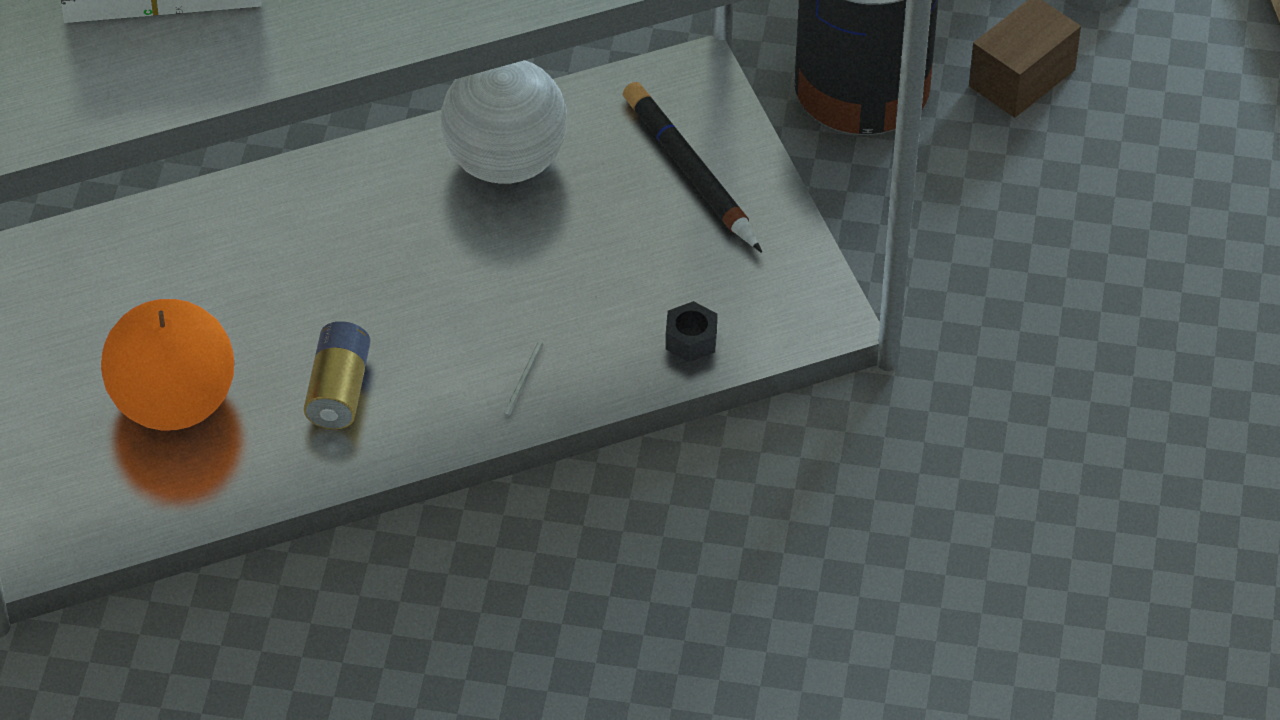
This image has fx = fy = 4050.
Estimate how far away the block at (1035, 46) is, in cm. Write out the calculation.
Real size ≈ 6.4 cm
Opposite edges: (978, 92), (1070, 19)
Size in pixels = √((1070 - 978)² + (92 - 19)²) = 117 px
Depth = focal length · real size / size in pixels = 4050 · 6.4 / 117 = 221.5 cm
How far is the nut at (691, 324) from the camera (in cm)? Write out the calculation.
Real size ≈ 3.2 cm
Opposite edges: (689, 361), (693, 301)
Size in pixels = √((693 - 689)² + (361 - 301)²) = 60 px
Depth = focal length · real size / size in pixels = 4050 · 3.2 / 60 = 216.0 cm
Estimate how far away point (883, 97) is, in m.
2.162
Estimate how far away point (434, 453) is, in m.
2.028
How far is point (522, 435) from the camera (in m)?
2.036
